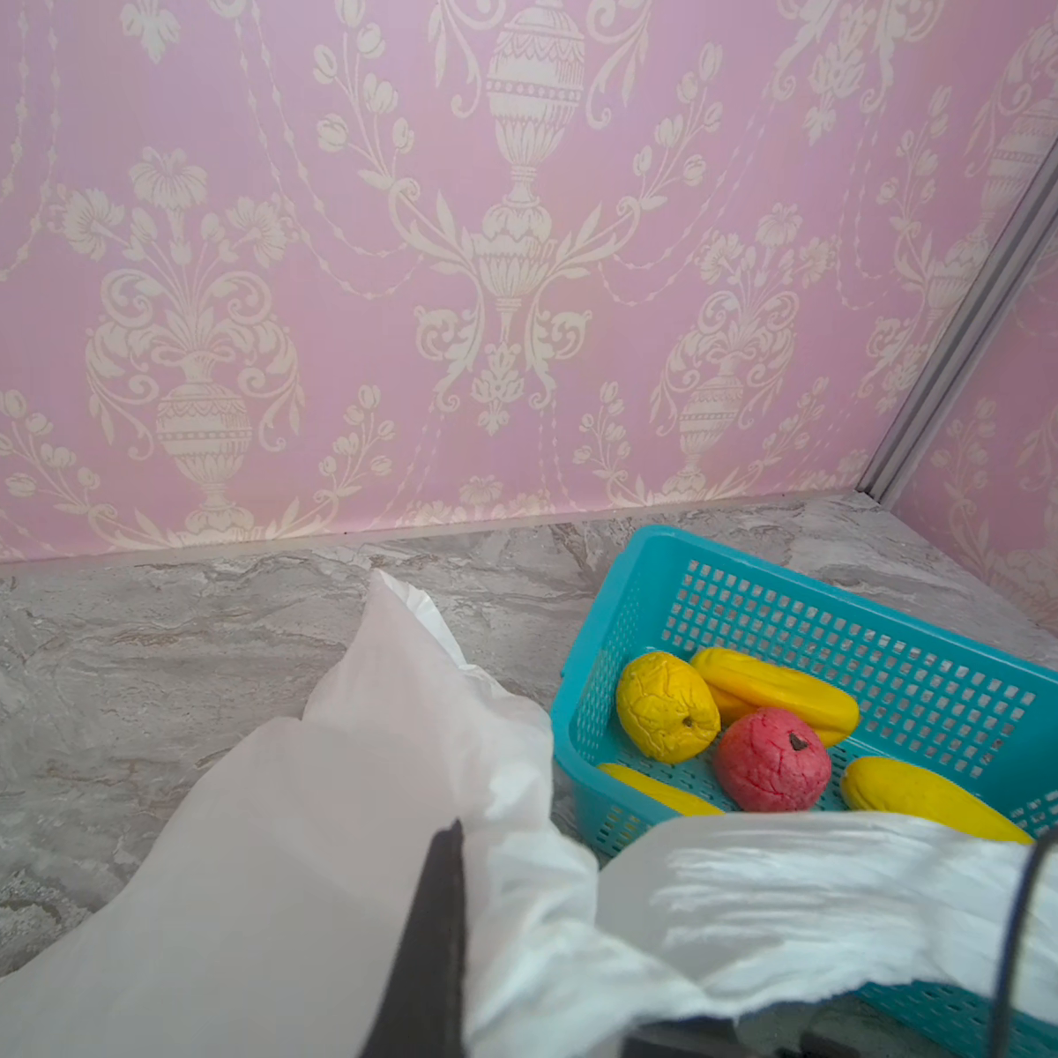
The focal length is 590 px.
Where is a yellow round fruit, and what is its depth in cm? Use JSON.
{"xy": [664, 703], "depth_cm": 45.1}
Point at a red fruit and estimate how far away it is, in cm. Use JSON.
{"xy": [770, 758], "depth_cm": 42.5}
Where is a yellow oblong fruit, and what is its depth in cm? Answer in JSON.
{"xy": [882, 784], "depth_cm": 43.2}
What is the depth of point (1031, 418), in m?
0.71
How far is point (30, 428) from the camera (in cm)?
51.5
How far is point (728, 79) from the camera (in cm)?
52.0
